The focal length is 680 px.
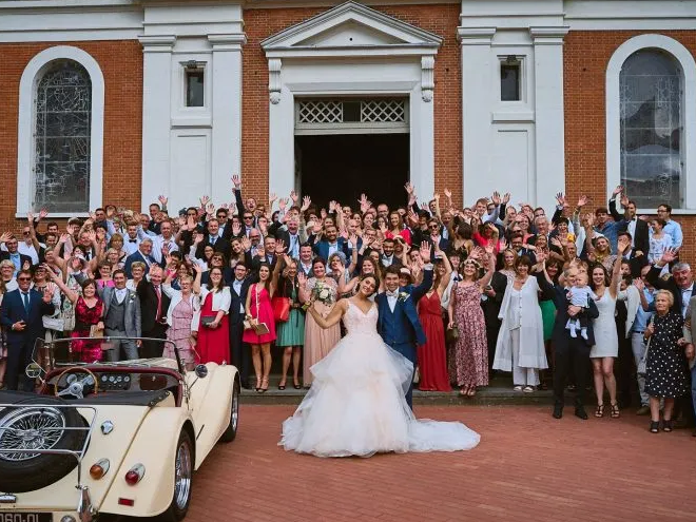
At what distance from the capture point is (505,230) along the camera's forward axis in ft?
41.3

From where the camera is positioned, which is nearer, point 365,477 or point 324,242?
point 365,477

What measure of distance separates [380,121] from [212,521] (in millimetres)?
12820

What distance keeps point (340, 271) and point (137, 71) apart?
9.30 m

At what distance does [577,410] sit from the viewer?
9.30 meters

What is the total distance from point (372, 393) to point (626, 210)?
23.1 feet

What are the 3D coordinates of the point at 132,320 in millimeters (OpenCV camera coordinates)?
(-3299, 904, 10389)

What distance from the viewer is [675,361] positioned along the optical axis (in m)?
8.69

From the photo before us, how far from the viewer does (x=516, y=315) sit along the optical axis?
33.4 ft

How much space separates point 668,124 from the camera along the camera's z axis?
1631 centimetres

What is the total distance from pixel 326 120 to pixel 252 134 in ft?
6.15

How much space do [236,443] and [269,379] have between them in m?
3.38

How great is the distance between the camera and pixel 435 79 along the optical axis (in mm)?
16268

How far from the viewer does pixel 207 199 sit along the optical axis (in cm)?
1531

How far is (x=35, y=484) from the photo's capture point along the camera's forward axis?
458 centimetres

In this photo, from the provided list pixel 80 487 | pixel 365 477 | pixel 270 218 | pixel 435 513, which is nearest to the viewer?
pixel 80 487

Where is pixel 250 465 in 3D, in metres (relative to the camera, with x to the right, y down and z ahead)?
(-0.99, 2.07, 6.87)

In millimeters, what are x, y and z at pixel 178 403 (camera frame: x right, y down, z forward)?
(-1517, 1276, 6081)

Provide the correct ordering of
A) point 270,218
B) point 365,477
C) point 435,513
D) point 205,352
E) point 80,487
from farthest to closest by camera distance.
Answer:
1. point 270,218
2. point 205,352
3. point 365,477
4. point 435,513
5. point 80,487

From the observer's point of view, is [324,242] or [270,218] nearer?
[324,242]

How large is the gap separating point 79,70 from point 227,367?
12393mm

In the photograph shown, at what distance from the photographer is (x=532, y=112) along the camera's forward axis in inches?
631

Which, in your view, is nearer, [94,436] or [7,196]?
[94,436]
